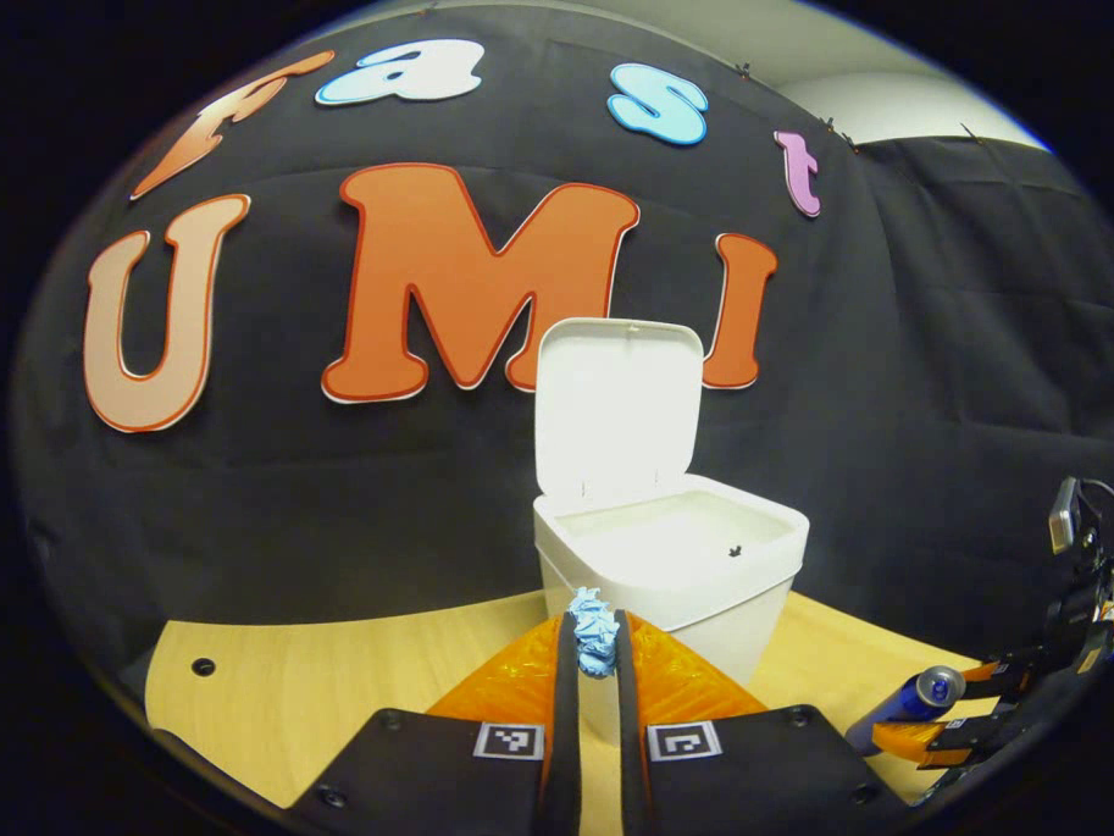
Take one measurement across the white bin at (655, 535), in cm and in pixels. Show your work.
True size: about 23.7 cm
Opposite edges: (537, 498), (775, 503)
Size in the image = sqrt((775 - 537)^2 + (503 - 498)^2) = 238 px
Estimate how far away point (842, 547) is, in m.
0.721
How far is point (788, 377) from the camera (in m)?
0.714
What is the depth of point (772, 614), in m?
0.295
